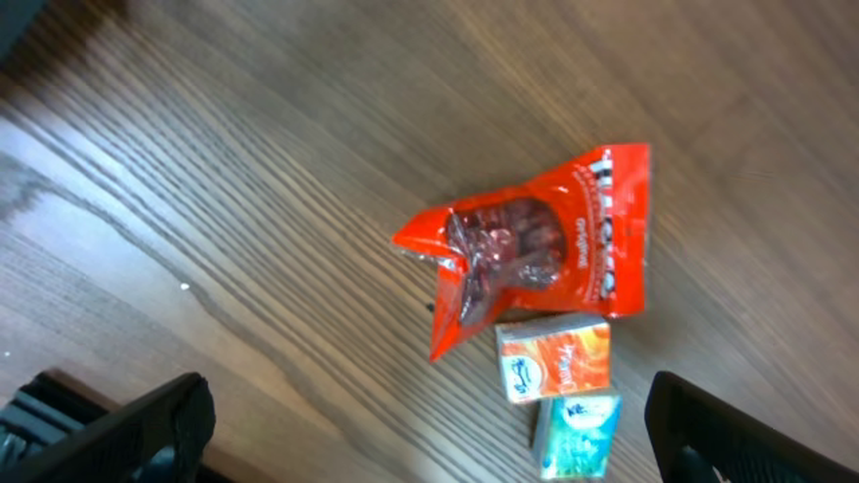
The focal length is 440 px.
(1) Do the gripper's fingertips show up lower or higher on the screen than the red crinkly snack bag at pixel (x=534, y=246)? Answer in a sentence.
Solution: In the photo, the gripper's fingertips appear lower than the red crinkly snack bag at pixel (x=534, y=246).
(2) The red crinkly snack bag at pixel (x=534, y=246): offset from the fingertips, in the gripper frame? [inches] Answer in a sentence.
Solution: The fingertips will meet the red crinkly snack bag at pixel (x=534, y=246) after a gripper-frame move of 2.4 inches right, 1.5 inches down and 5.9 inches forward.
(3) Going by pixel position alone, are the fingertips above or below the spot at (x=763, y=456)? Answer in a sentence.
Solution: In the picture, the fingertips are above the spot at (x=763, y=456).
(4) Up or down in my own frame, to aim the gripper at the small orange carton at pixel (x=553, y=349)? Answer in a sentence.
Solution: For pointing at the small orange carton at pixel (x=553, y=349), the required vertical shift in gripper coordinates is down.
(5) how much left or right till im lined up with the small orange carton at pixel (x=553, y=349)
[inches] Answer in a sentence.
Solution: Compared with the fingertips, the small orange carton sits off to the side by 3.2 inches right.
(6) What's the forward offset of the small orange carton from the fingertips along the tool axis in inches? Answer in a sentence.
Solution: In the gripper's forward direction, the gap from the tips to the small orange carton measures 6.1 inches.
